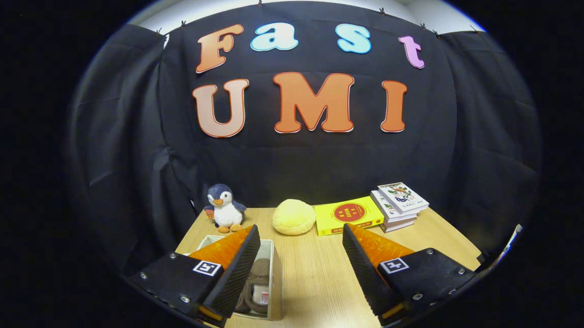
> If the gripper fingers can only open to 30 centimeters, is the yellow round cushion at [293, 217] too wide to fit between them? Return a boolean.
false
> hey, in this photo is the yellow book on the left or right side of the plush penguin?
right
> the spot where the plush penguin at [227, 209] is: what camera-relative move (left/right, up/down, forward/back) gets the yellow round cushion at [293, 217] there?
25.9 centimeters left, 1.2 centimeters up and 1.7 centimeters forward
